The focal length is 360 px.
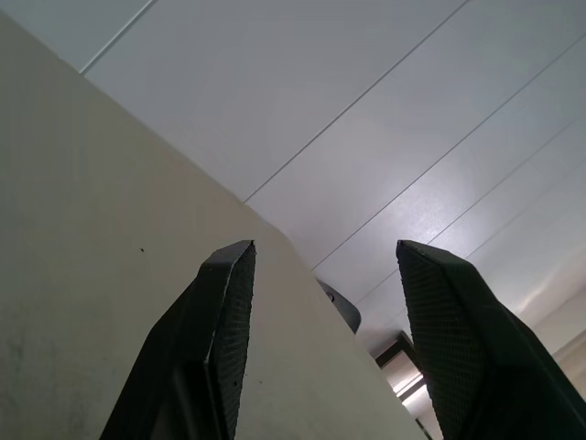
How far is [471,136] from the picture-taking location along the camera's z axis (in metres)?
0.96

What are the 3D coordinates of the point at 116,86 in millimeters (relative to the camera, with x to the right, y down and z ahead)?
(-264, -201, 528)

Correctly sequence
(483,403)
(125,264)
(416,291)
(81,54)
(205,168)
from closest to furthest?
(483,403)
(416,291)
(125,264)
(81,54)
(205,168)

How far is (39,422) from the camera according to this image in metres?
0.12

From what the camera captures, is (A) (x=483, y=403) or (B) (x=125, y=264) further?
(B) (x=125, y=264)

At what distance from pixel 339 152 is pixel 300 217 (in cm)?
19.3

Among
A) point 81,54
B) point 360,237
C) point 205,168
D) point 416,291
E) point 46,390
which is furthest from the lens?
point 360,237

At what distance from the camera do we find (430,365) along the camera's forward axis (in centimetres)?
8.1

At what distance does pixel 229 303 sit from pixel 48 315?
0.12m

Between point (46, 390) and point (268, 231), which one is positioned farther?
point (268, 231)

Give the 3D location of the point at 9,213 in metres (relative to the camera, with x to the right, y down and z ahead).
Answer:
(-0.146, -0.004, 0.181)

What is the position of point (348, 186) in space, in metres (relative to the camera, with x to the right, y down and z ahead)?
(0.141, -0.091, 0.935)

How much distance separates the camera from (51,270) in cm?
17.4

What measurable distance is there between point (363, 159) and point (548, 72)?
554 millimetres

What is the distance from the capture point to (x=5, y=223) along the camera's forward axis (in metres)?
0.17

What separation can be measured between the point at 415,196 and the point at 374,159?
0.21m

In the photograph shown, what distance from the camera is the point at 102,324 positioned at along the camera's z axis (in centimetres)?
17.5

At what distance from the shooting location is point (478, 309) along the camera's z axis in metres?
0.07

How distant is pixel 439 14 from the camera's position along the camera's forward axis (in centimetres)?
76.8

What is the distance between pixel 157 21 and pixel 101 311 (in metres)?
0.47

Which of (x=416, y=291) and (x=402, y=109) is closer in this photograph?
(x=416, y=291)

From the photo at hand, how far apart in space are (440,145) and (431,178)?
0.09m

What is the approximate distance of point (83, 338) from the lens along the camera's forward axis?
0.522 ft
